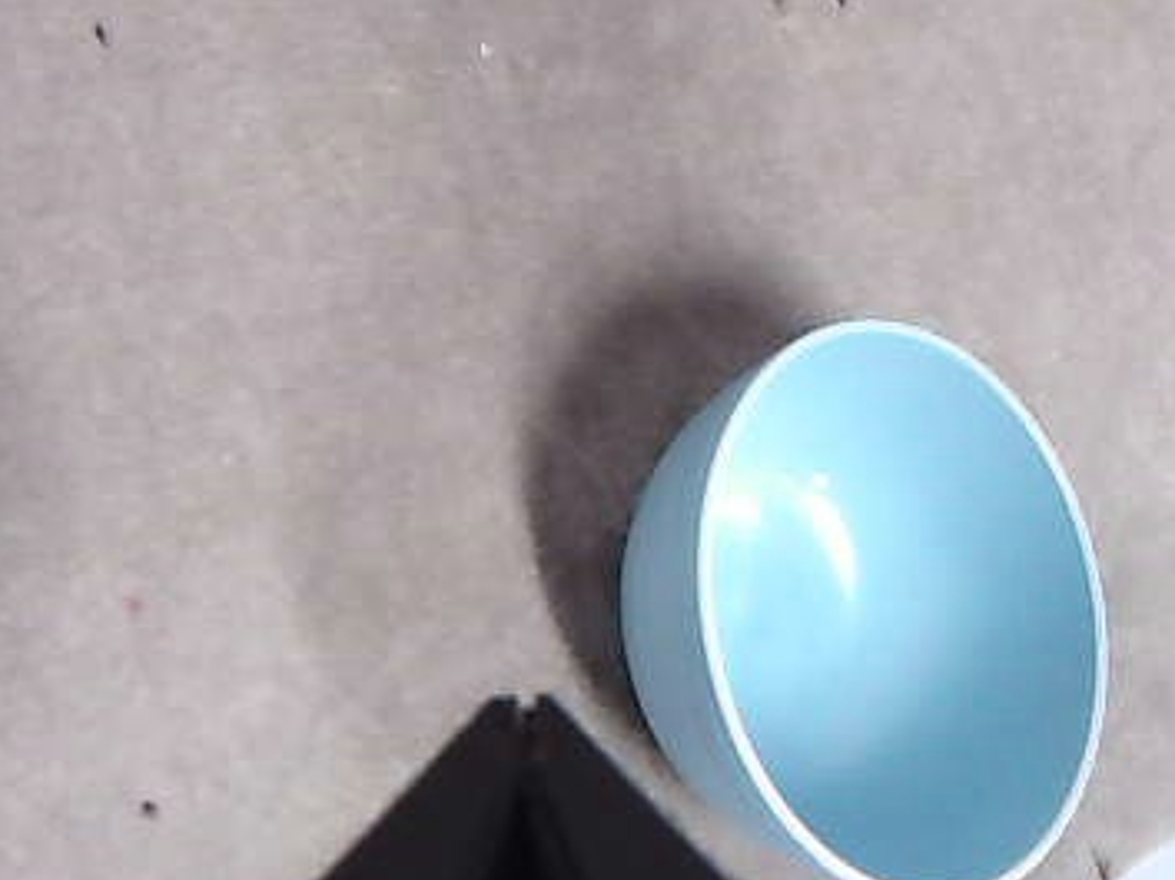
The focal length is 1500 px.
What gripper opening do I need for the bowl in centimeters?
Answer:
approx. 11.7 cm
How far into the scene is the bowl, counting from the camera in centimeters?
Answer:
approx. 36.6 cm
